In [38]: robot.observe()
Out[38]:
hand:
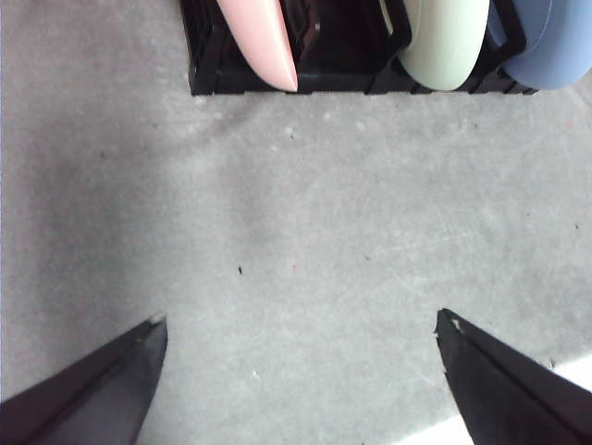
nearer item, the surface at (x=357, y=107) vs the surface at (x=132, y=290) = surface at (x=132, y=290)
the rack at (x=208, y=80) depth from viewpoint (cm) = 31.8
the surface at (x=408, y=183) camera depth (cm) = 39.4
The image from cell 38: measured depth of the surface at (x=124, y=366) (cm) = 9.9
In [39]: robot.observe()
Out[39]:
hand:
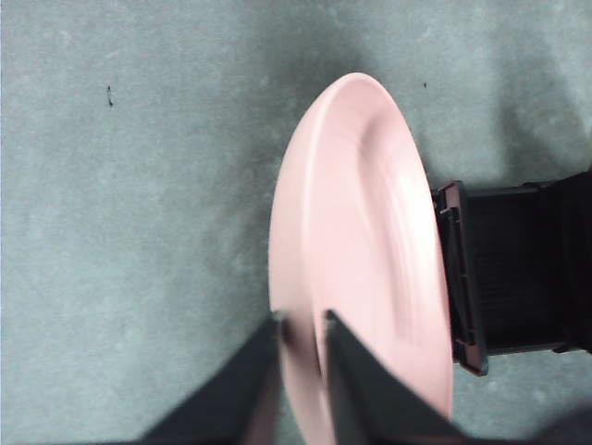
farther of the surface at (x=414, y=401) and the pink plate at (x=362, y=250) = pink plate at (x=362, y=250)
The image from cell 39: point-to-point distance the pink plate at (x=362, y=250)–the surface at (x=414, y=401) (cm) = 12.8
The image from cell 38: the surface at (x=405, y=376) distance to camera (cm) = 34.3
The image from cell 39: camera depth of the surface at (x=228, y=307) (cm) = 29.5
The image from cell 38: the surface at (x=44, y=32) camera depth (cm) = 29.6
